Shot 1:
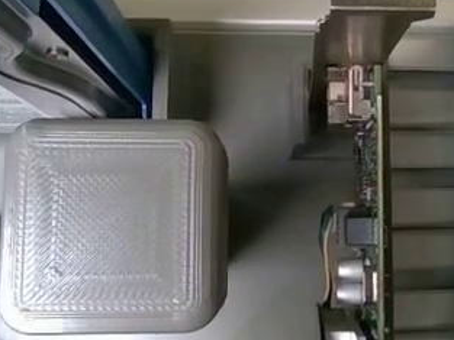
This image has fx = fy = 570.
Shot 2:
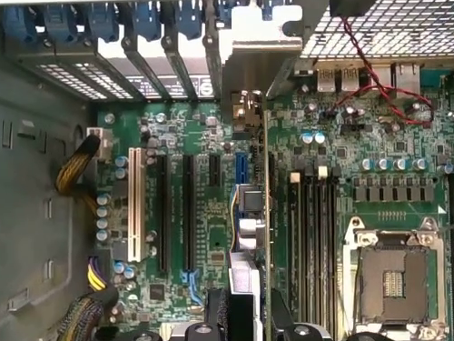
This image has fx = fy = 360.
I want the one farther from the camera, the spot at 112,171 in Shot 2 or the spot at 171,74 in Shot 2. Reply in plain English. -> the spot at 112,171 in Shot 2
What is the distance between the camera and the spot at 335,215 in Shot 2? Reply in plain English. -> The camera is 10.8 inches from the spot at 335,215 in Shot 2.
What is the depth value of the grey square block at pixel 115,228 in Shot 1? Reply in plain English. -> 3.0 inches, roughly.
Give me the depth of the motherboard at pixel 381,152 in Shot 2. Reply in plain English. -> Roughly 11.1 inches.
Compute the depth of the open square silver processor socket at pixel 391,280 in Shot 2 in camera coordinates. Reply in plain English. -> The camera is 10.9 inches from the open square silver processor socket at pixel 391,280 in Shot 2.
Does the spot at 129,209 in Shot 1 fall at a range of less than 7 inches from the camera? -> yes
